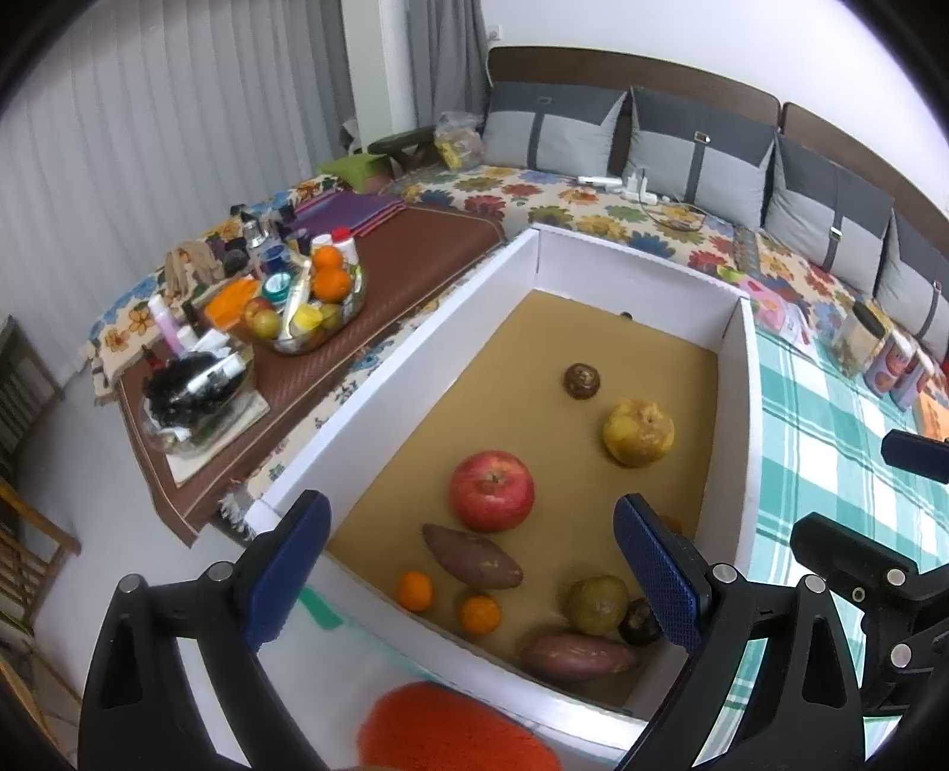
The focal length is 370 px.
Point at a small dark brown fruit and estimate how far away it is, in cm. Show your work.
Pixel: (583, 381)
Endpoints: (567, 367), (595, 395)
Apparent span = sqrt((595 - 567)^2 + (395 - 367)^2) = 40 px
True span ≈ 4.3 cm
Distance from the camera = focal length * true span / apparent span = 370 * 4.3 / 40 = 39.8 cm
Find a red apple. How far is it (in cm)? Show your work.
Pixel: (491, 490)
Endpoints: (448, 491), (534, 491)
Apparent span = 534 - 448 = 86 px
True span ≈ 6.7 cm
Distance from the camera = focal length * true span / apparent span = 370 * 6.7 / 86 = 28.8 cm
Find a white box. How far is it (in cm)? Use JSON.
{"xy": [392, 362], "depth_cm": 30.2}
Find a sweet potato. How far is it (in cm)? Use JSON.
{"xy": [579, 656], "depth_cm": 19.5}
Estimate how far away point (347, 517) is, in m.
0.31
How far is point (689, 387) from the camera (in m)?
0.39
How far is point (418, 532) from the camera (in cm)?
30.1
